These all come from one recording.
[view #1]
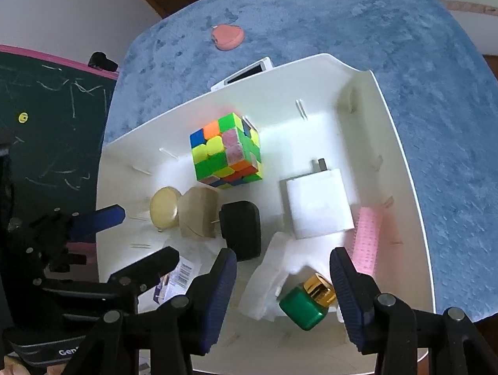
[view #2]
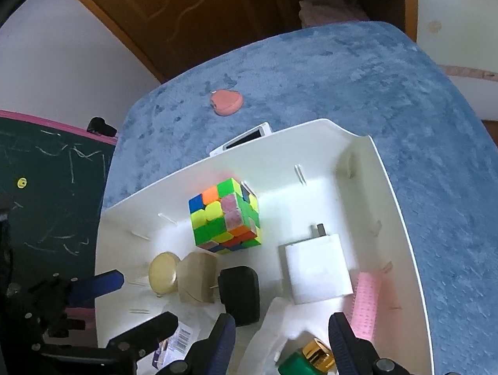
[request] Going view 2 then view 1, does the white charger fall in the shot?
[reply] no
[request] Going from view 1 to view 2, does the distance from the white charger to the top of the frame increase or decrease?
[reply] increase
